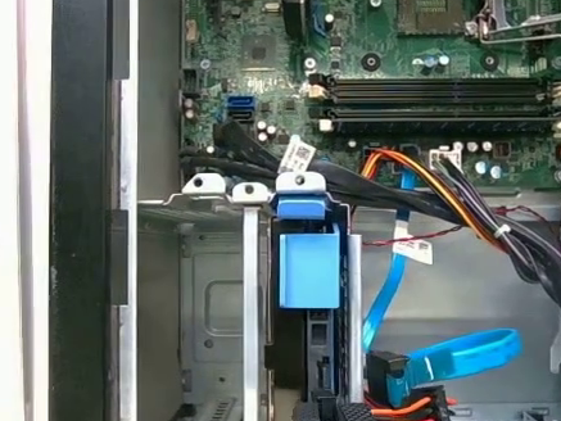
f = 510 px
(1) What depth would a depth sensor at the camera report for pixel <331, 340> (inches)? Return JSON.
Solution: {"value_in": 7.1}
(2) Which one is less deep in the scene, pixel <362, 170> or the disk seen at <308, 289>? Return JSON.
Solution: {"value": "disk seen at <308, 289>"}
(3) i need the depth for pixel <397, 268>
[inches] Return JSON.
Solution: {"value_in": 10.4}
